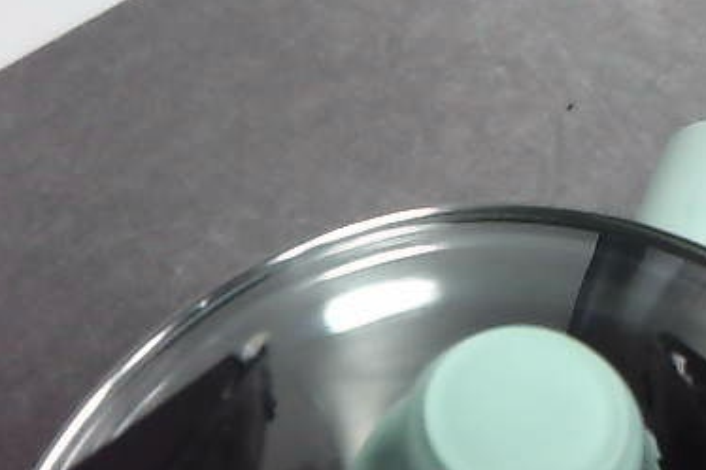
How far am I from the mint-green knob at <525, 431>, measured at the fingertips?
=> 1.5 centimeters.
